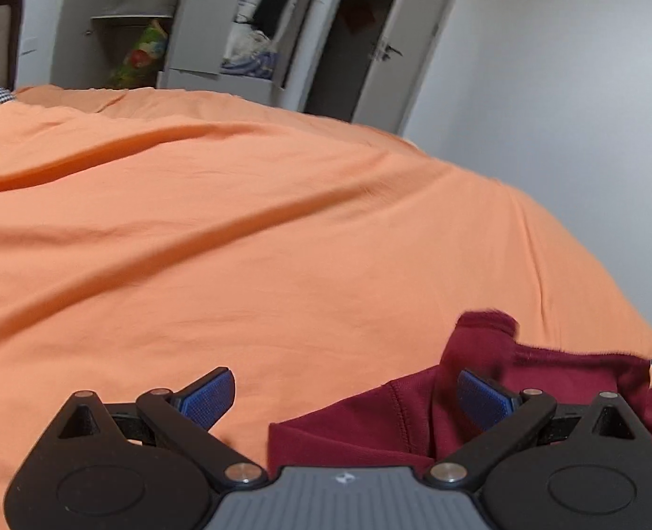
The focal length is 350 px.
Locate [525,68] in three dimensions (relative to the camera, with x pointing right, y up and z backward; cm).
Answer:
(133.4, 137.3, -182.8)

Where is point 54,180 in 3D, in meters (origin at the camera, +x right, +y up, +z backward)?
(-0.290, 0.094, -0.281)

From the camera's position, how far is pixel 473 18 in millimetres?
2176

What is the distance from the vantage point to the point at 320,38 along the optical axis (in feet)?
7.37

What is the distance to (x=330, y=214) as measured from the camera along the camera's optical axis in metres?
0.36

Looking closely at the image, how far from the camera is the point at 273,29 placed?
220.3 centimetres

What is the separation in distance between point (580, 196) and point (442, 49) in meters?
1.69

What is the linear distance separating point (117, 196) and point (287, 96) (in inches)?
98.75

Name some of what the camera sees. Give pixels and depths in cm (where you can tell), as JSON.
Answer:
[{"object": "maroon garment", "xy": [390, 426]}, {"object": "orange bedspread", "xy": [249, 242], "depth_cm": 28.3}]

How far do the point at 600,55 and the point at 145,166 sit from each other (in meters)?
2.21

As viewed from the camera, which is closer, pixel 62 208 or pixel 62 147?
pixel 62 208

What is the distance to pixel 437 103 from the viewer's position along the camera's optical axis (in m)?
2.64

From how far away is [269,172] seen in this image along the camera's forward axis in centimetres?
38.6

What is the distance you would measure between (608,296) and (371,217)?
0.43 metres

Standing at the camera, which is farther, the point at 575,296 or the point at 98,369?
the point at 575,296

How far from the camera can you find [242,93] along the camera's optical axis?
2.38m

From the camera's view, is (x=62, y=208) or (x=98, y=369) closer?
(x=98, y=369)

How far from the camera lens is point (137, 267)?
0.724 ft
